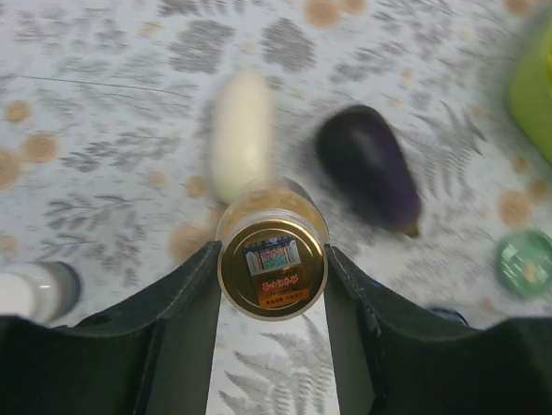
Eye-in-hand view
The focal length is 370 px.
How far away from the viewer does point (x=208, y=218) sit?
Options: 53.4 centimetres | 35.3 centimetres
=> 35.3 centimetres
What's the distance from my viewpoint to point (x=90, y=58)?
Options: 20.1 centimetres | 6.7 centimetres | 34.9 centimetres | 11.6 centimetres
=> 34.9 centimetres
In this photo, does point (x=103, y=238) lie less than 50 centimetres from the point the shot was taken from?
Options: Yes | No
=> Yes
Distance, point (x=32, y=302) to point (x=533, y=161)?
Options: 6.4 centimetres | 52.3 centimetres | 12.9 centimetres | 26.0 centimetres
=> 52.3 centimetres
